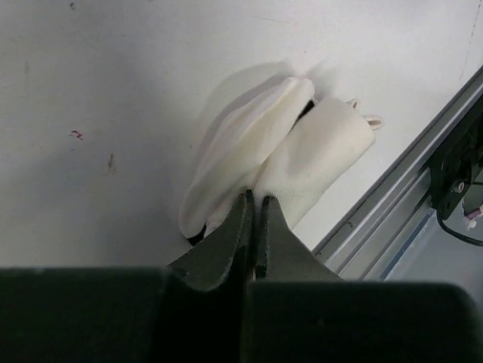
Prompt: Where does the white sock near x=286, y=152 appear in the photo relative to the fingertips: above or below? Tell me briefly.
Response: The white sock near x=286, y=152 appears above the fingertips in the photo.

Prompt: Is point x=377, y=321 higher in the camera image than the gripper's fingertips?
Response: No.

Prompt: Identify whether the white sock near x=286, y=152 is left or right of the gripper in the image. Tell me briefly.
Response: Right!

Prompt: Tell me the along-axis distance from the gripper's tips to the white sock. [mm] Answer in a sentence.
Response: That'd be 17 millimetres.

